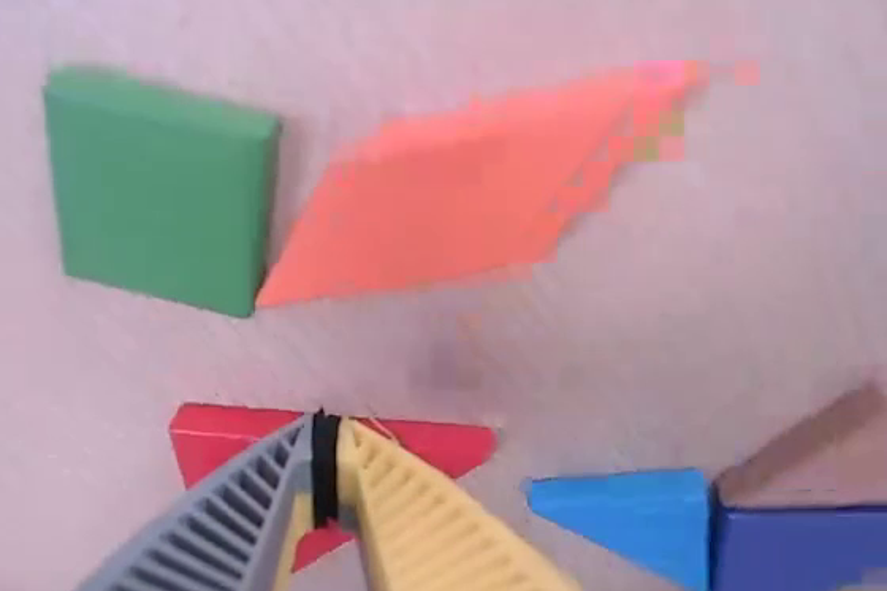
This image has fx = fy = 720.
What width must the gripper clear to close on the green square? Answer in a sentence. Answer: The physical width of the green square comes out to 1.4 in.
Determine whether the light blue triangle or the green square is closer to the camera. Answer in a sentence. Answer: In this photo, of the light blue triangle and the green square, the one closer to the camera is the green square.
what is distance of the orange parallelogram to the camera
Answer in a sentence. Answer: The estimated depth of the orange parallelogram from the camera is 4.3 in.
